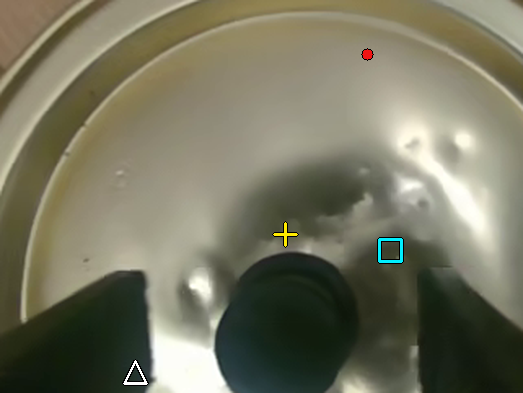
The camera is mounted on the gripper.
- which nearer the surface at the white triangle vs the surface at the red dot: surface at the white triangle
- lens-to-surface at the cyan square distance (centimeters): 13.6
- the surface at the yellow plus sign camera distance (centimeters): 14.0
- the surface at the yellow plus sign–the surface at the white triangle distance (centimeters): 4.1
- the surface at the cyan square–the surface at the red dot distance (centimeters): 4.5
